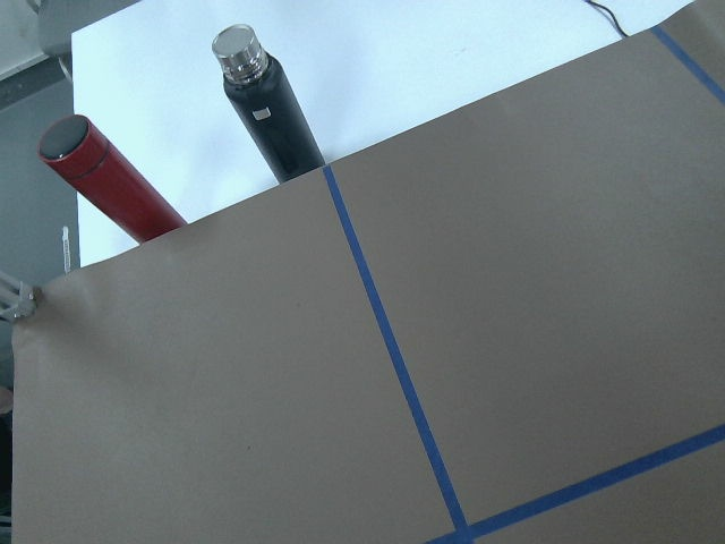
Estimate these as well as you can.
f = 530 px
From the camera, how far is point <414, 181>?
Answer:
That's 57.3 centimeters.
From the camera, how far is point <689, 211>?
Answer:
That's 48.7 centimeters.
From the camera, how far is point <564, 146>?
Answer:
That's 54.9 centimeters.
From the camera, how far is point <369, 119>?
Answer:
That's 76.4 centimeters.
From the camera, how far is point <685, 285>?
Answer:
That's 45.7 centimeters.
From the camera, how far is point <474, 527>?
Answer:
That's 41.8 centimeters.
